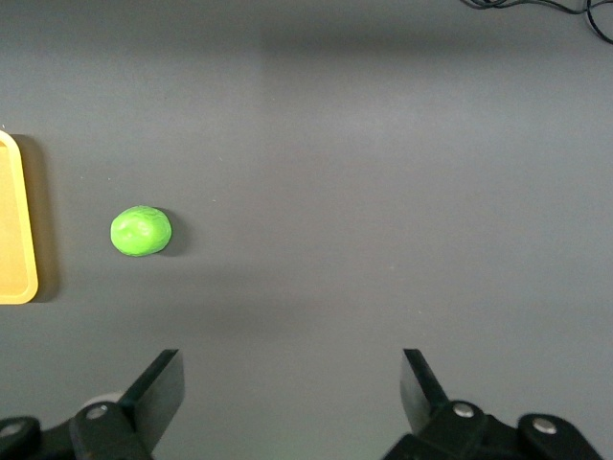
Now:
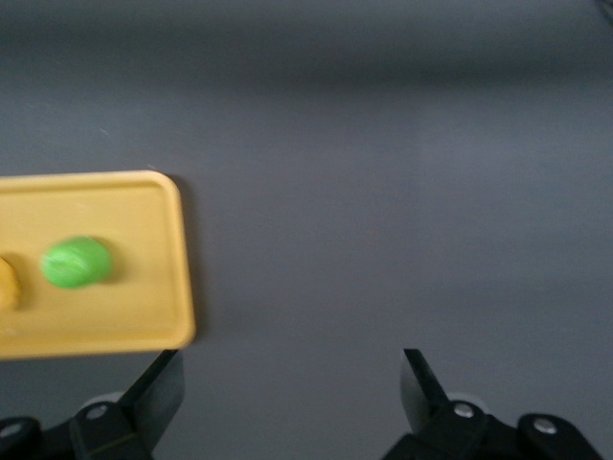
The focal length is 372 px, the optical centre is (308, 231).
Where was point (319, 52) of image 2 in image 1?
[162, 18]
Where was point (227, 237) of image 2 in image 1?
[78, 199]
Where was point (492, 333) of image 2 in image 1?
[344, 312]
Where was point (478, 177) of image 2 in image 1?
[324, 150]
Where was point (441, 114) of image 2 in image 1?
[284, 84]
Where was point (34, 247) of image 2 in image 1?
out of view
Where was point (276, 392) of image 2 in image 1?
[129, 355]
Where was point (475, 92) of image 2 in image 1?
[319, 62]
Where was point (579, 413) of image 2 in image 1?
hidden
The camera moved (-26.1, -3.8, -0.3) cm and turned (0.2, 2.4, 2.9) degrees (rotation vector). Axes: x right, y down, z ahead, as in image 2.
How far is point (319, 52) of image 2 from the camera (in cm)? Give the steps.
Match in image 1: (162, 18)
Lens distortion: small
With the camera's turn undone = (162, 18) rotated by (-0.2, -2.4, -2.9) degrees = (133, 24)
Disparity in x = 133 - 319 = -186 px
Pixels from centre = 133 - 308 = -175 px
Depth = (focal length * move right - pixels from centre * move ahead) / disparity = (372 * (-26.1) - (-175) * (-0.3)) / (-186) = (-9709.2 - 52.5) / (-186) = -9761.7 / (-186) = 52.5 cm
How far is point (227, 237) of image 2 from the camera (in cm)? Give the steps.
Match in image 1: (78, 199)
Lens distortion: small
With the camera's turn undone = (78, 199) rotated by (-0.2, -2.4, -2.9) degrees = (55, 212)
Disparity in x = 55 - 227 = -172 px
Pixels from centre = 55 - 308 = -253 px
Depth = (focal length * move right - pixels from centre * move ahead) / disparity = (372 * (-26.1) - (-253) * (-0.3)) / (-172) = (-9709.2 - 75.9) / (-172) = -9785.1 / (-172) = 56.9 cm
